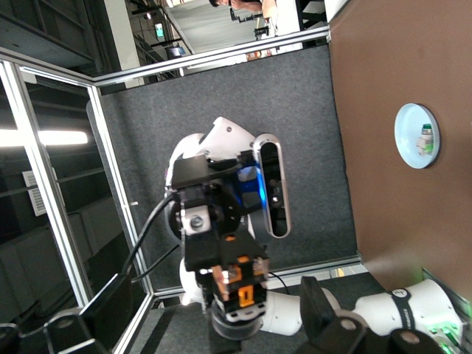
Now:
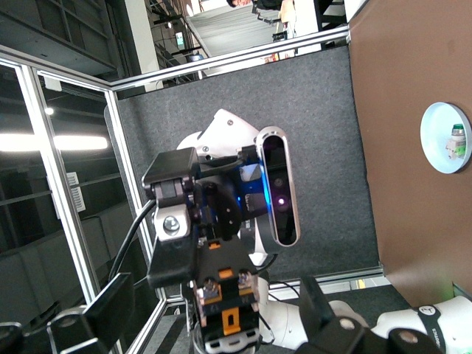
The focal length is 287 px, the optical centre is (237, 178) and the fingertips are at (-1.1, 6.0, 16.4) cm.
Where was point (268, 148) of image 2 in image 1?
[264, 153]
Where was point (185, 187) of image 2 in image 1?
[205, 191]
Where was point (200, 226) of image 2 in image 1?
[216, 222]
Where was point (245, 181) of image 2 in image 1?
[242, 181]
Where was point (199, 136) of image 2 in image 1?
[200, 141]
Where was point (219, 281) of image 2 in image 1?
[239, 265]
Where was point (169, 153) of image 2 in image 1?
[186, 160]
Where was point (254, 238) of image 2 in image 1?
[248, 231]
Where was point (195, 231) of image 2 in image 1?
[214, 226]
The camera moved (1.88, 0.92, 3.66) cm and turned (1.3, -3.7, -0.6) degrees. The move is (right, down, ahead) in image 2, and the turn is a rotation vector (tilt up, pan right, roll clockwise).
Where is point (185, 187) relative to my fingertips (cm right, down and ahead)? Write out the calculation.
In image 1: (205, 191)
Lens distortion: small
Without the rotation = (205, 191) rotated by (-1.3, 3.7, 0.6) degrees = (223, 197)
Shift in x = 223 - 185 = 38 px
Pixels from centre = 223 - 237 = -14 px
Depth = (focal length × move right - pixels from centre × move ahead) / shift = (287 × 1.88 - (-14) × 3.66) / 38 = (539.56 - (-51.24)) / 38 = 590.8 / 38 = 15.5 cm
Right of the camera = (x - centre x) × depth / focal length = (185 - 237) × 15.5 / 287 = -2.8 cm
Down from the camera = (y - centre y) × depth / focal length = (187 - 178) × 15.5 / 287 = 0.5 cm
Offset = (right, down, depth) - fingertips = (-2.8, 0.5, 15.5) - (-1.1, 6.0, 16.4) = (-1.7, -5.5, -0.9) cm
Is that point where the fingertips would close? no
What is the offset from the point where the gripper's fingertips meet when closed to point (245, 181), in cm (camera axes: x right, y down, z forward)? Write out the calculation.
In image 1: (242, 181)
Lens distortion: small
Without the rotation = (242, 181) rotated by (-1.3, 3.7, 0.6) degrees = (261, 188)
Shift in x = 261 - 245 = 16 px
Pixels from centre = 261 - 237 = 24 px
Depth = (focal length × move right - pixels from centre × move ahead) / shift = (287 × 1.88 - 24 × 3.66) / 16 = (539.56 - 87.84) / 16 = 451.72 / 16 = 28.2 cm
Right of the camera = (x - centre x) × depth / focal length = (245 - 237) × 28.2 / 287 = 0.8 cm
Down from the camera = (y - centre y) × depth / focal length = (181 - 178) × 28.2 / 287 = 0.3 cm
Offset = (right, down, depth) - fingertips = (0.8, 0.3, 28.2) - (-1.1, 6.0, 16.4) = (1.9, -5.7, 11.8) cm
Is that point where the fingertips would close? no
